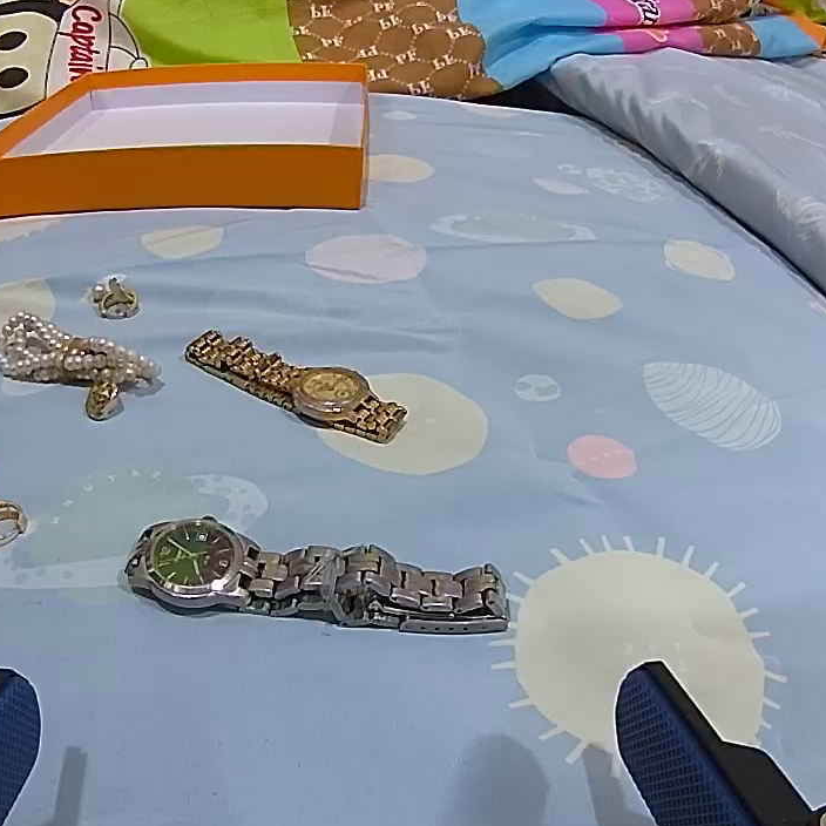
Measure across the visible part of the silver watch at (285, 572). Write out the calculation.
Real size ≈ 8.6 cm
Endpoints: (129, 557), (504, 594)
Size in the image = sqrt((504 - 129)^2 + (594 - 557)^2) = 377 px
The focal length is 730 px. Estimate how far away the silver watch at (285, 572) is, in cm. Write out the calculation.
Depth = focal length * real size / size in the image = 730 * 8.6 / 377 = 16.7 cm
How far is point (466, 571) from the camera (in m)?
0.160
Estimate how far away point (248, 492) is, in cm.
18.7
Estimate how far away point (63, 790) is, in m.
0.128
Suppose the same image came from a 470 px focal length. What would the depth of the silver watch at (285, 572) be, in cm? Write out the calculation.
Depth = focal length * real size / size in the image = 470 * 8.6 / 377 = 10.7 cm
